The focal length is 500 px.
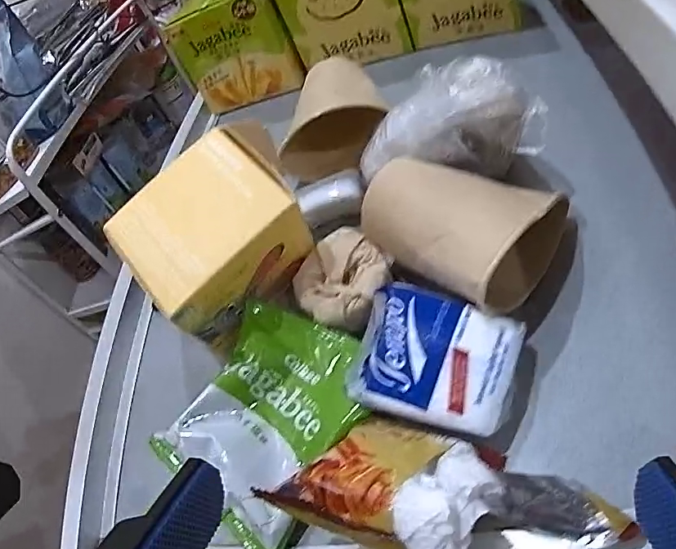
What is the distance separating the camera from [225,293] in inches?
9.98

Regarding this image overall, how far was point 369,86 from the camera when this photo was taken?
340 millimetres

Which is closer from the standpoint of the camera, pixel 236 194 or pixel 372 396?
pixel 372 396

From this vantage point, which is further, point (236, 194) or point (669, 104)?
point (236, 194)

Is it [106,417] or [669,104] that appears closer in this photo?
[669,104]

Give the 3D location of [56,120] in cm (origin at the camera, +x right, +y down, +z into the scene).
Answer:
(-42.5, -23.3, 64.1)

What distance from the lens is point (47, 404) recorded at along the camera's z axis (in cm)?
72.4

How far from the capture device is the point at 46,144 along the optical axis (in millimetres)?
636

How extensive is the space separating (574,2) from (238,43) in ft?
1.069

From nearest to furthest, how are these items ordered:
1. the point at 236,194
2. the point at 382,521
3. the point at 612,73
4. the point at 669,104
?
the point at 382,521
the point at 669,104
the point at 236,194
the point at 612,73

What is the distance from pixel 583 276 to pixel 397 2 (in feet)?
0.986

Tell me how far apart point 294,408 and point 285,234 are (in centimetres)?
8.7

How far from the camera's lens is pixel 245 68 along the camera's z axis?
45.0 centimetres

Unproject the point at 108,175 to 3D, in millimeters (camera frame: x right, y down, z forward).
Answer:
(-431, -189, 857)

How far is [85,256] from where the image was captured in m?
0.801

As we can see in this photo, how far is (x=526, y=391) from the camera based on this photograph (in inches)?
8.33

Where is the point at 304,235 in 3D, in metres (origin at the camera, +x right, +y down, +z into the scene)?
(-0.018, -0.021, 0.273)

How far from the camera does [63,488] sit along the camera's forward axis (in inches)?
27.51

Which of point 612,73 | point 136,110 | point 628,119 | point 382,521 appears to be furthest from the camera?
point 136,110

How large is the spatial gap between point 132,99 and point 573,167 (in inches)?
33.35

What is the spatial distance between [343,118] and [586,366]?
0.261m

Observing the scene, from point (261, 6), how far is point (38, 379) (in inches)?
26.22

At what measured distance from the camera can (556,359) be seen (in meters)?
0.215
